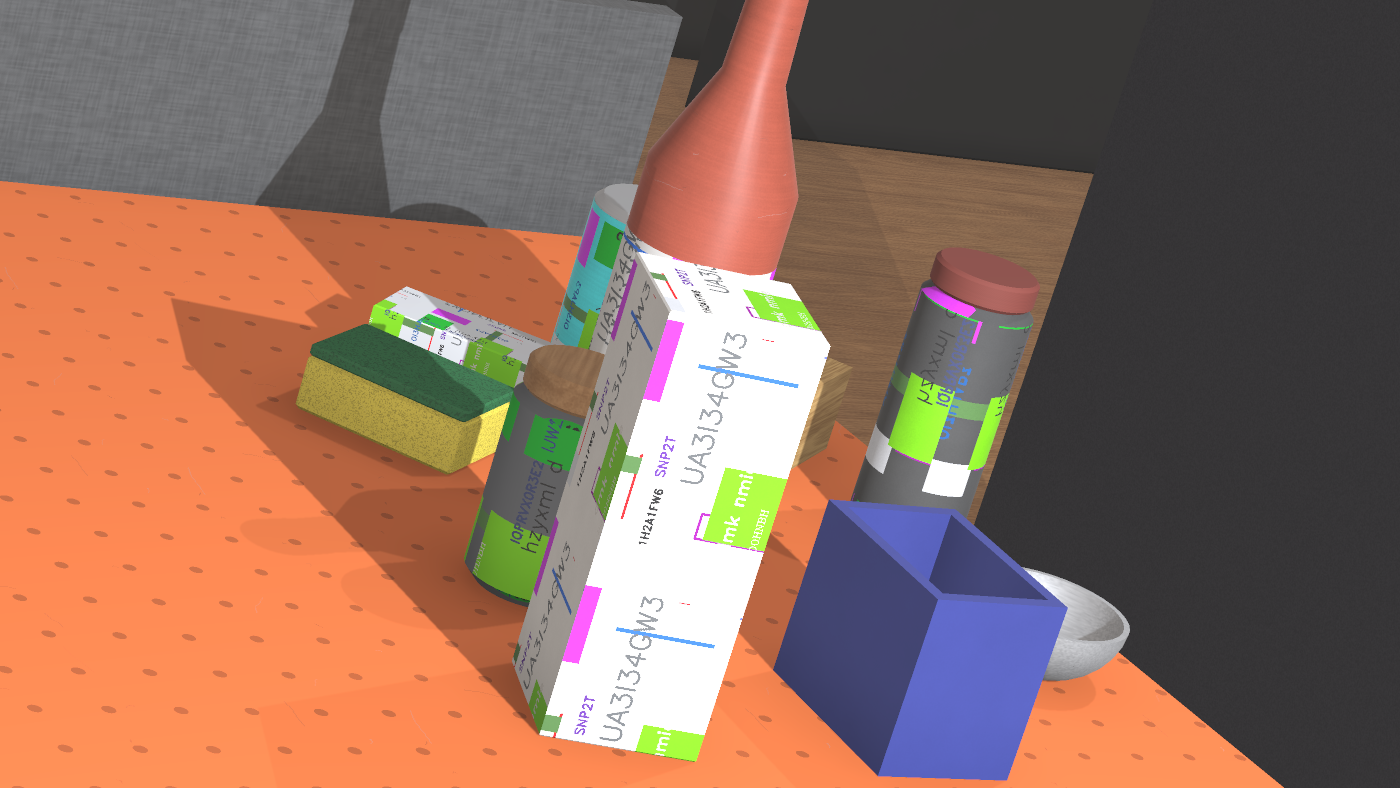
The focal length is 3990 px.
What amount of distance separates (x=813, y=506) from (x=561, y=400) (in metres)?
0.305

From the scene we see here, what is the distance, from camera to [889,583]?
1.788 meters

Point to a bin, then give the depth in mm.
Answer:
[918, 642], 1765 mm

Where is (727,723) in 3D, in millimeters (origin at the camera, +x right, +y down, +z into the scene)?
(12, 148, 1790)

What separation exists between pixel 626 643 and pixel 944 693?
16.0cm

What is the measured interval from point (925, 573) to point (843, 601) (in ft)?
0.224

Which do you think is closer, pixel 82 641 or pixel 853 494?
pixel 82 641

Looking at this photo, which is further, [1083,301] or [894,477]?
[1083,301]

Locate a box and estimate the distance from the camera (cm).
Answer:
(668,507), 168.9 cm

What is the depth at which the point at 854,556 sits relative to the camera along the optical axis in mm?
1813

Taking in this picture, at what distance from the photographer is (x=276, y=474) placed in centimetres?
190.9

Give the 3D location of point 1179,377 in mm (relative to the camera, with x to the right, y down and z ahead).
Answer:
(304, -10, 2529)

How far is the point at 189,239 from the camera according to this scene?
219.1cm

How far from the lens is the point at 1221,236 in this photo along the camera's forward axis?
250.4 centimetres

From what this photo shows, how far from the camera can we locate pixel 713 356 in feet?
5.467

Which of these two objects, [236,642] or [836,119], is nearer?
[236,642]

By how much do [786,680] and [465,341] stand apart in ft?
1.001

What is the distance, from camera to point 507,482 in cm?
183.1

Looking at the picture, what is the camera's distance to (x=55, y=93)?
7.226 feet
